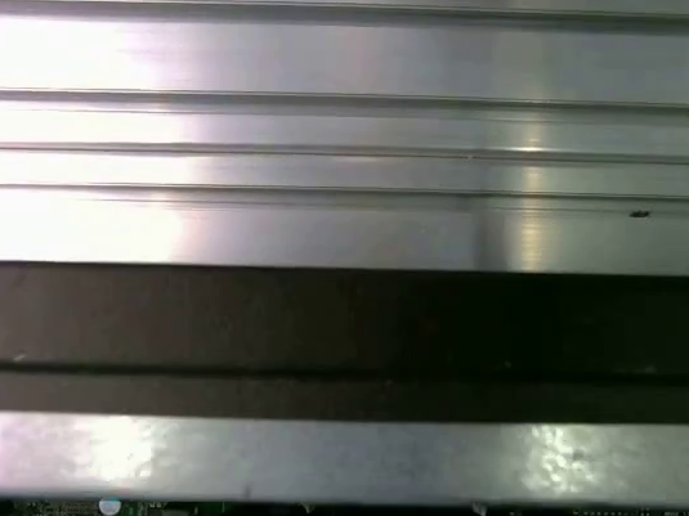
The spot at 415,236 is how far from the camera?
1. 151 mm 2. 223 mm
2
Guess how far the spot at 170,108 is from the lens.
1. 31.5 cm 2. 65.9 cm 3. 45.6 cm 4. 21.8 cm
4
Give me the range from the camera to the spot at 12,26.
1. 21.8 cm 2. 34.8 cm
1
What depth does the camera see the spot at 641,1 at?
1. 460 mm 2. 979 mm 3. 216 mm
3
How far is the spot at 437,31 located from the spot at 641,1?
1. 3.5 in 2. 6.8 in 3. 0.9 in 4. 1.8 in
1
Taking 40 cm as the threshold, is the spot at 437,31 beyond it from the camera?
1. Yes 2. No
2
